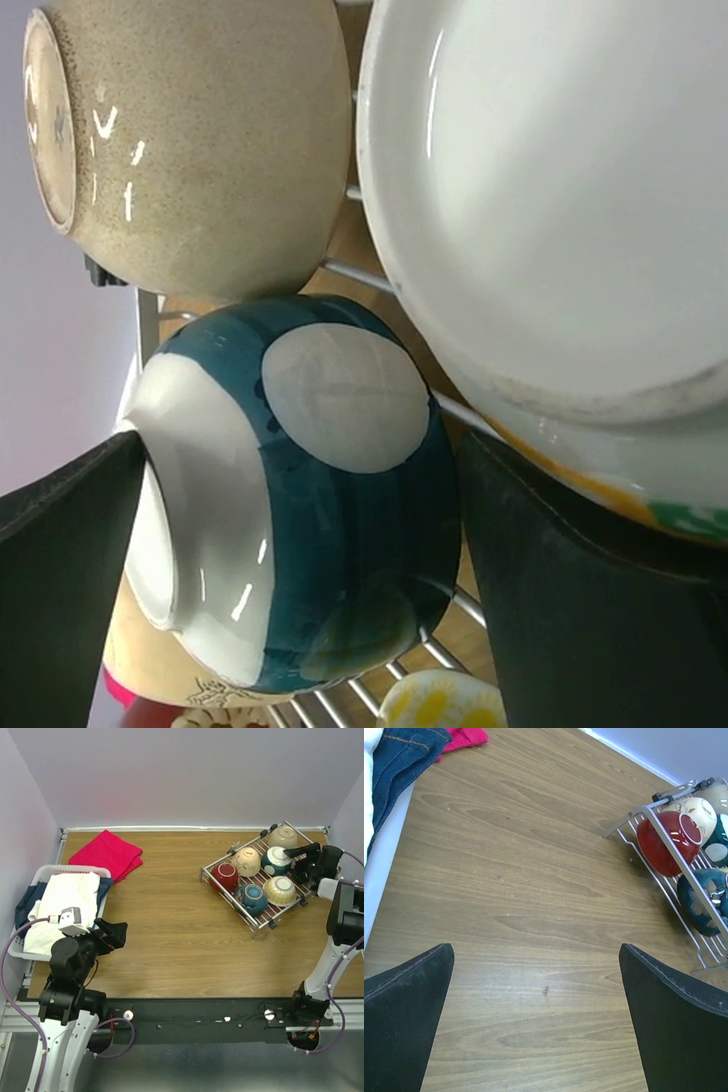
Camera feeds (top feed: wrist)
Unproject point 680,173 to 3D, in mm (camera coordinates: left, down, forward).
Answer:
(-22, -14, 44)

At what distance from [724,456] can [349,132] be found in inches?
5.07

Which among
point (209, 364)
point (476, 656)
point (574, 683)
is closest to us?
point (574, 683)

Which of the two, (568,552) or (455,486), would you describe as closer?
(568,552)

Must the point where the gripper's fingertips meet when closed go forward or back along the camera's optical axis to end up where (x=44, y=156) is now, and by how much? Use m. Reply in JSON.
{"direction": "forward", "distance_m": 0.029}

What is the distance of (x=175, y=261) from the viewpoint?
161 mm

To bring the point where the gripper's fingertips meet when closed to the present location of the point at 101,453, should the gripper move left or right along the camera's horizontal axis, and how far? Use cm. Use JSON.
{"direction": "left", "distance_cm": 4.1}

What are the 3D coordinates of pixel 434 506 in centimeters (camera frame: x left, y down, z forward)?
(-1.5, 3.1, 13.0)

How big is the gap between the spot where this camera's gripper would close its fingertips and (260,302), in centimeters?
3.8

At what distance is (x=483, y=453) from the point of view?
0.13 m

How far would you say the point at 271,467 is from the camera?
0.12 metres

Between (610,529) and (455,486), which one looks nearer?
(610,529)

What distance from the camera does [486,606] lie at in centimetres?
12.6

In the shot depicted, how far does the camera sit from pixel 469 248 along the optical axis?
6.2cm

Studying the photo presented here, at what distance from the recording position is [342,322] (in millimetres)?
140

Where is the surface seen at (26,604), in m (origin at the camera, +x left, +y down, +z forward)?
(0.053, 0.038, 0.090)

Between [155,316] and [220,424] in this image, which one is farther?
[155,316]

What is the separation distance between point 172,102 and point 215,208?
2.7 cm

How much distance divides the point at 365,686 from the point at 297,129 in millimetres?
180

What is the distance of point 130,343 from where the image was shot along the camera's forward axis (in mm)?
519

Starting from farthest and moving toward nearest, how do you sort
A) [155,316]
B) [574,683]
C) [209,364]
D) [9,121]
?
[9,121] → [155,316] → [209,364] → [574,683]

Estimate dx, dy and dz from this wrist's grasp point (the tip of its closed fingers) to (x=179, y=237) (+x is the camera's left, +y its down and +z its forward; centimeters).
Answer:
(3.2, -5.4, 0.6)

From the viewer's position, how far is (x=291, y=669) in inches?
4.76

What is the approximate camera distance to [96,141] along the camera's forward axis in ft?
0.46

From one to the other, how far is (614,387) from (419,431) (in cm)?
8.0

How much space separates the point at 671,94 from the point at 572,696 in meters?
0.07

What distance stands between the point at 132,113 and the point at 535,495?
0.400 ft
